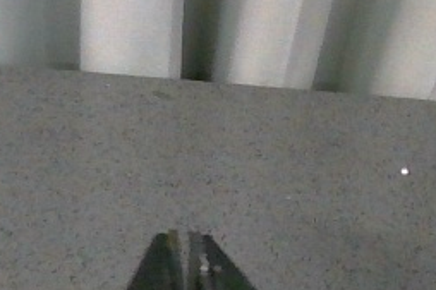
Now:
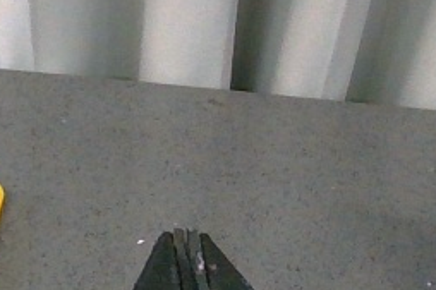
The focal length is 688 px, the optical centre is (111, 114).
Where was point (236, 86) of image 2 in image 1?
[187, 74]
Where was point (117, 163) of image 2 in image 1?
[40, 173]
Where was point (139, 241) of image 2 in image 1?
[55, 270]
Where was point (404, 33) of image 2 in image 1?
[376, 13]
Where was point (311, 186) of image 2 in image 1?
[263, 196]
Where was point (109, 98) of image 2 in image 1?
[40, 93]
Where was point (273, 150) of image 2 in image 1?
[223, 152]
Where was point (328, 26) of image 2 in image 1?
[288, 7]
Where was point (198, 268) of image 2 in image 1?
on the gripper
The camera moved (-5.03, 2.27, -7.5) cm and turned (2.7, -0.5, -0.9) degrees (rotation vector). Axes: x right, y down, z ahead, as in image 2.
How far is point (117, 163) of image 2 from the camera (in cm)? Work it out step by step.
In image 1: (40, 173)
Lens distortion: small
Without the rotation = (40, 173) rotated by (-2.7, 0.5, 0.9) degrees = (45, 205)
Disparity in x = 45 - 117 = -72 px
Pixels from centre = 45 - 111 = -66 px
Depth = (focal length × move right - pixels from centre × move ahead) / disparity = (688 × (-5.03) - (-66) × (-7.5)) / (-72) = (-3460.64 - 495) / (-72) = -3955.64 / (-72) = 54.9 cm
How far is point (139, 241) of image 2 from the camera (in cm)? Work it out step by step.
In image 1: (55, 270)
Lens distortion: small
Without the rotation = (55, 270) rotated by (-2.7, 0.5, 0.9) degrees = (58, 303)
Disparity in x = 58 - 139 = -81 px
Pixels from centre = 58 - 111 = -53 px
Depth = (focal length × move right - pixels from centre × move ahead) / disparity = (688 × (-5.03) - (-53) × (-7.5)) / (-81) = (-3460.64 - 397.5) / (-81) = -3858.14 / (-81) = 47.6 cm
